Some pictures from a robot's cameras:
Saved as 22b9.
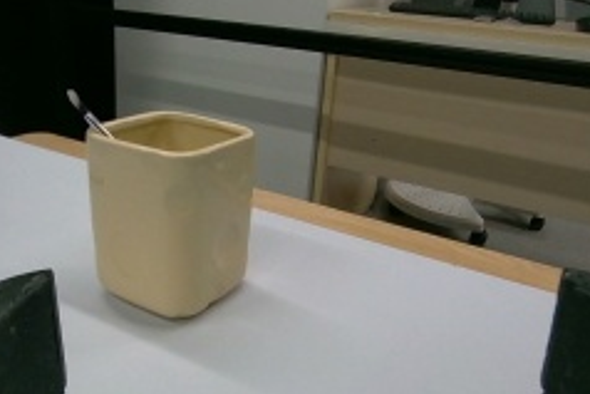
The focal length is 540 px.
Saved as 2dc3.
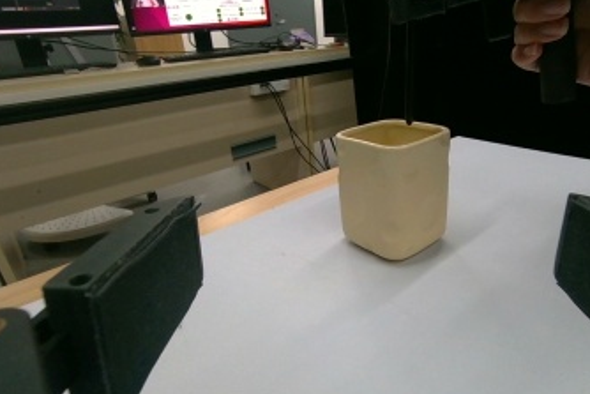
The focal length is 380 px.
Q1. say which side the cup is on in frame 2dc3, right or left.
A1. right

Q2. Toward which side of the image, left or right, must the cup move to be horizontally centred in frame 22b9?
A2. right

